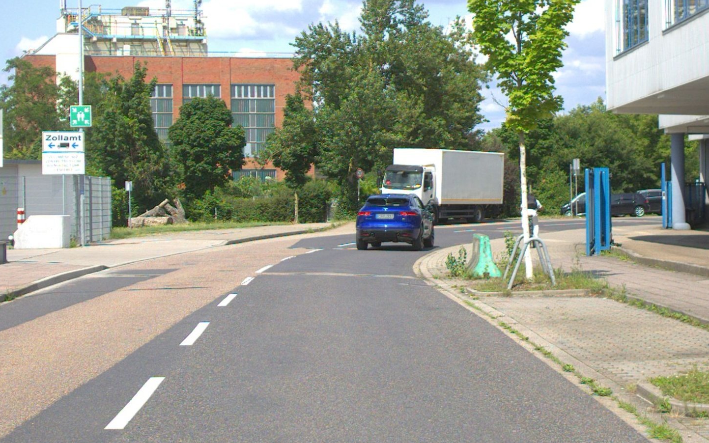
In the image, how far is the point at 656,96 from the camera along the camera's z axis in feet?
163

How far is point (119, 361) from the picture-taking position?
14928 mm

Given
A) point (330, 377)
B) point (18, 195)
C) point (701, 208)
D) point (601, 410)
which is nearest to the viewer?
point (601, 410)

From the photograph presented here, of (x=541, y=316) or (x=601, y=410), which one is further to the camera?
(x=541, y=316)

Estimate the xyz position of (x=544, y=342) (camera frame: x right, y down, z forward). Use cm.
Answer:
(197, 124, 1751)

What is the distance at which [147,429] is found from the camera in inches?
414

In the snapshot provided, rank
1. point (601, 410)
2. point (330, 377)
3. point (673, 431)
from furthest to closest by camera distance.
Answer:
point (330, 377)
point (601, 410)
point (673, 431)

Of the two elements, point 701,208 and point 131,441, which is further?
point 701,208

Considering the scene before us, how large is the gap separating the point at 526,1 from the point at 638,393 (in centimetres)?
1389

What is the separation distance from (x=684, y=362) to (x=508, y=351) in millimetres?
1789

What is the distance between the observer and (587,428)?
10.9m

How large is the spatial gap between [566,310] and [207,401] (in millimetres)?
10924

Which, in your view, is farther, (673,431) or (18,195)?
(18,195)

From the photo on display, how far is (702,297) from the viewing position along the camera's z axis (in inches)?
904

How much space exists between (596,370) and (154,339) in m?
4.88

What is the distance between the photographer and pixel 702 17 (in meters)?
43.7

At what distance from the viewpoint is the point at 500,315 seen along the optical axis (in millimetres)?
21636

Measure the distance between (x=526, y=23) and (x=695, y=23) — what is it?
1980 cm

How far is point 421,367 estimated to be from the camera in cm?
1452

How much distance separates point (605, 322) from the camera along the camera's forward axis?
20.1 meters

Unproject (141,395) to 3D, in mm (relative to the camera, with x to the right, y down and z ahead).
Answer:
(-1555, 1257, 12272)

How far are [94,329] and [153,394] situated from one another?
663cm

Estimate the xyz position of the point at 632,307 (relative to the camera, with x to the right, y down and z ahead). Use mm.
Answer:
(3781, 1162, 22954)
